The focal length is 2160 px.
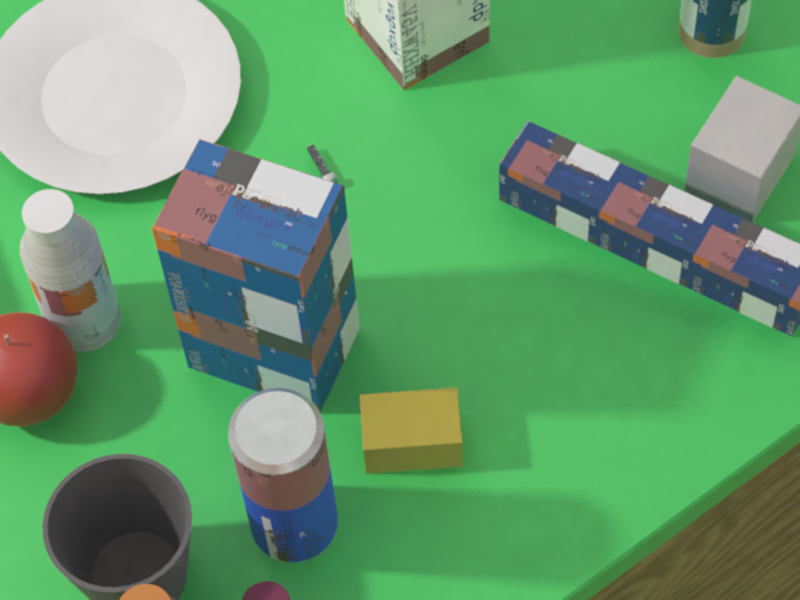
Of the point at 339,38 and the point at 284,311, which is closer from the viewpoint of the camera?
the point at 284,311

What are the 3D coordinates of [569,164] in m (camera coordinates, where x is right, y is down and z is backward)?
(0.108, -0.086, -1.375)

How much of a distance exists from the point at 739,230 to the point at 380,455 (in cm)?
26.5

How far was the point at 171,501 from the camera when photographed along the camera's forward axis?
1.26 meters

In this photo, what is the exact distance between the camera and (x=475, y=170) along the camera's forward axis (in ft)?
4.69

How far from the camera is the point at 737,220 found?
1350 mm

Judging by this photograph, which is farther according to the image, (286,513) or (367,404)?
(367,404)

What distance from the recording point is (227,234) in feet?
3.98

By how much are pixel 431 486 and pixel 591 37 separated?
1.154 feet

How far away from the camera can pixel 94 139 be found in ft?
4.75

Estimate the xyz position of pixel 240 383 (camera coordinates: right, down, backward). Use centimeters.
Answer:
(-10.0, 5.2, -135.2)

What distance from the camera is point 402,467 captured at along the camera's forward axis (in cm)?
131.9

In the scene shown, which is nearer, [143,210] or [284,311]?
[284,311]

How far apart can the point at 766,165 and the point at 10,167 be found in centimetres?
49.7

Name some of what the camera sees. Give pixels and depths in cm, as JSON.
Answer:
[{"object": "can", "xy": [284, 474], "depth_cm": 118.4}, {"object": "plate", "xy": [113, 90], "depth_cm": 146.5}]

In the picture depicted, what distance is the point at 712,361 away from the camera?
4.439 feet

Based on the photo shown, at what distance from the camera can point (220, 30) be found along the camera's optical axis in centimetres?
147.2

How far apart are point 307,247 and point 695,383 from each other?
0.29 metres
